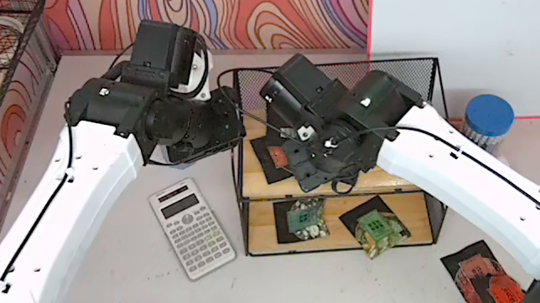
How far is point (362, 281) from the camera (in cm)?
92.9
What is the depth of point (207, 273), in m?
0.927
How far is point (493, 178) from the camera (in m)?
0.536
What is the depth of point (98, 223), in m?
0.516
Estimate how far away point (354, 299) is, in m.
0.904
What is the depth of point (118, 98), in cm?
55.5
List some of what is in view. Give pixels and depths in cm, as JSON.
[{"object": "white board pink frame", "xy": [514, 30], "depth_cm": 99.8}, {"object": "white scientific calculator", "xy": [189, 224], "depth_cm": 97.1}]
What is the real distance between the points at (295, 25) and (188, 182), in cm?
39.0
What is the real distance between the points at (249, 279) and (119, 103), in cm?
46.7
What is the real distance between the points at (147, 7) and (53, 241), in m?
0.789
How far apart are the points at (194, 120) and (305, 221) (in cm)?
35.8
